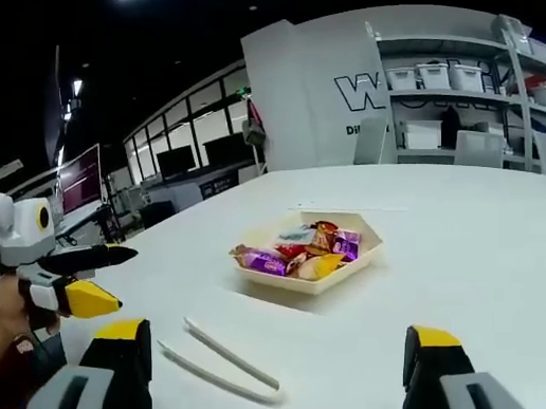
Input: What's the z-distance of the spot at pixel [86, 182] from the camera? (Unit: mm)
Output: It's 669mm away.
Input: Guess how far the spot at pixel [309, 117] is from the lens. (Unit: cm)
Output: Maybe 261cm.
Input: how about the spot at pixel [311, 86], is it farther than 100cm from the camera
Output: yes
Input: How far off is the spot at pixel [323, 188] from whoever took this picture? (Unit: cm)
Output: Roughly 71cm from the viewpoint.
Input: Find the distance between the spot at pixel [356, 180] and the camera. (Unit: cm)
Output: Estimated at 74cm.
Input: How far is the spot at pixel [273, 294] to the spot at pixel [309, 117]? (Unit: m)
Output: ~2.68m
